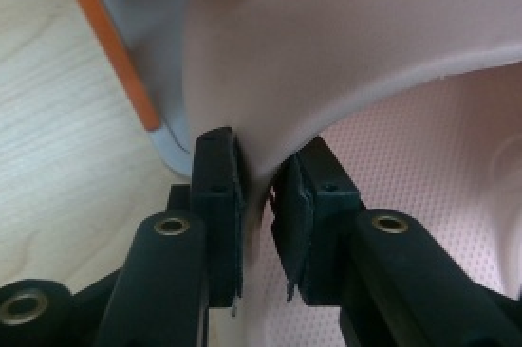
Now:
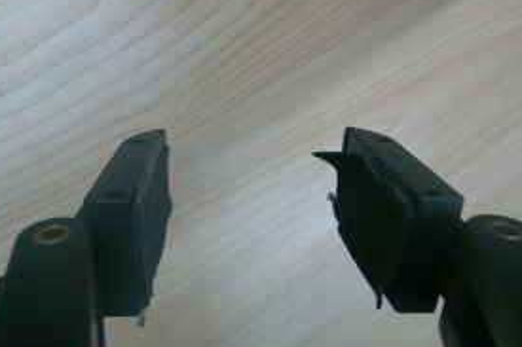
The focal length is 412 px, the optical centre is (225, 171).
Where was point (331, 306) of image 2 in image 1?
out of view
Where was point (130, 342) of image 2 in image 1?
out of view
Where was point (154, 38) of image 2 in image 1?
hidden
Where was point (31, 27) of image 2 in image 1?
out of view
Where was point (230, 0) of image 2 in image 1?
hidden
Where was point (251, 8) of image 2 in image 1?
hidden
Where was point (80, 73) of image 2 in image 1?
out of view
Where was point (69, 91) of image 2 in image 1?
out of view
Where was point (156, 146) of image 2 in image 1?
on the gripper
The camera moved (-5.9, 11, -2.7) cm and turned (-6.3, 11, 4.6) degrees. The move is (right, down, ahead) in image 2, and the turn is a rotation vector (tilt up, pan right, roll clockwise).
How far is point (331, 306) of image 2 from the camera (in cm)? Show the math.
In image 1: out of view, so can't triangulate
Estimated depth ≈ 20.0 cm
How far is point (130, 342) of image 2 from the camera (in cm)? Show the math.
In image 1: out of view, so can't triangulate
Estimated depth ≈ 18.0 cm
